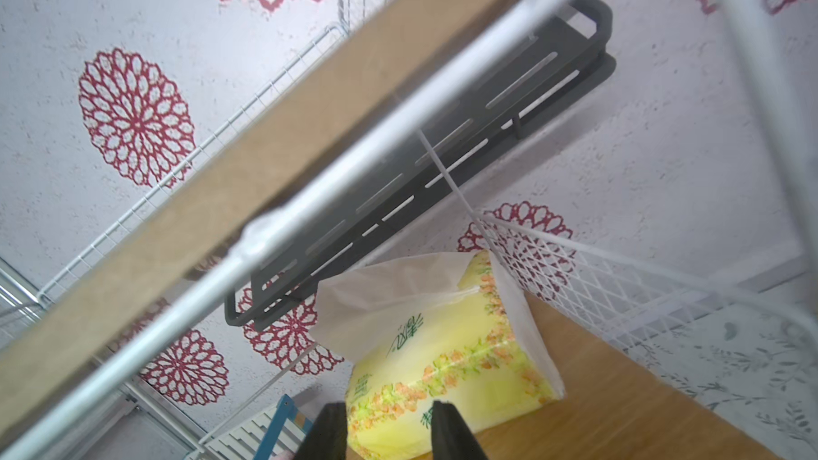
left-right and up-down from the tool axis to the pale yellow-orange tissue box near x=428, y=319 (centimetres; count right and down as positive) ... (2.5, 3.4)
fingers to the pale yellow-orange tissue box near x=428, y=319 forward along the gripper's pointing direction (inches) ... 3.6
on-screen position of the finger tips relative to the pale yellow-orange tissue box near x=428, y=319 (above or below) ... below
